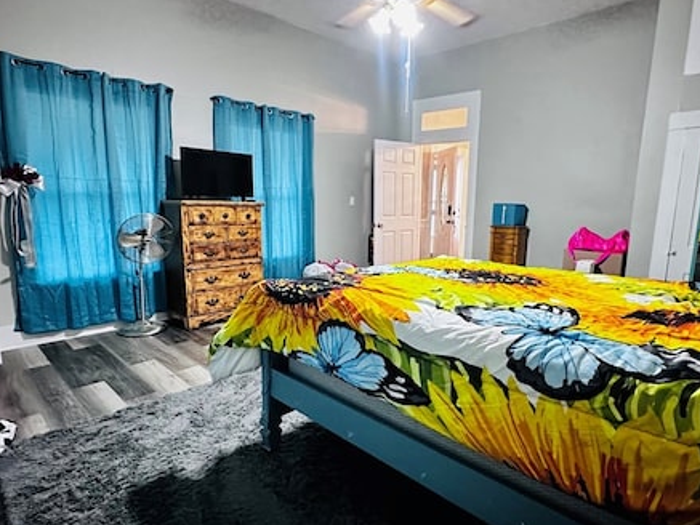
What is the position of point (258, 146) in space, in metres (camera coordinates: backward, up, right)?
(-4.23, 1.15, -0.89)

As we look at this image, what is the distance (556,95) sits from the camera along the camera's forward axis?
4.06 meters

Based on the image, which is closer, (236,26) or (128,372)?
(128,372)

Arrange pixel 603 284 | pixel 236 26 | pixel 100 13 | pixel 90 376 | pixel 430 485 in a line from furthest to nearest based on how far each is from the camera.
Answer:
pixel 236 26, pixel 100 13, pixel 90 376, pixel 603 284, pixel 430 485

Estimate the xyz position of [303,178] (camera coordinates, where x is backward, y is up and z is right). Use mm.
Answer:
(-4611, 919, -487)

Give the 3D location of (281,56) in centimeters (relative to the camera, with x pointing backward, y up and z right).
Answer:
(-437, 211, -69)

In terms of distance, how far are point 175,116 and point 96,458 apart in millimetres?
2893

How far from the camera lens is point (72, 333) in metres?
3.42

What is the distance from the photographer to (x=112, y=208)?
347 cm

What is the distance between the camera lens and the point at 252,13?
413 centimetres

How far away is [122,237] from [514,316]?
3093 mm

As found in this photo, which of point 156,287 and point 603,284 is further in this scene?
point 156,287

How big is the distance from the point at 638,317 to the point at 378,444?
39.2 inches

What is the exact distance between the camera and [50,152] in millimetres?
3156

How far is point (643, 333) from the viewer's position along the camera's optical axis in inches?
45.4

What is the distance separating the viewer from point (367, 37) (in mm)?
4675

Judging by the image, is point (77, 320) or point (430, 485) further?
point (77, 320)

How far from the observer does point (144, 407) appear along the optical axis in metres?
2.29

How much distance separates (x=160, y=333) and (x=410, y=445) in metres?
2.83

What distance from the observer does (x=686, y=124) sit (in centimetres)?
286

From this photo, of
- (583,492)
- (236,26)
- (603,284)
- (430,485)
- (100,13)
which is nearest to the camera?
(583,492)

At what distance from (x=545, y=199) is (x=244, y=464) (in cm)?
384

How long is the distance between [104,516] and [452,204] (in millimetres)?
6058
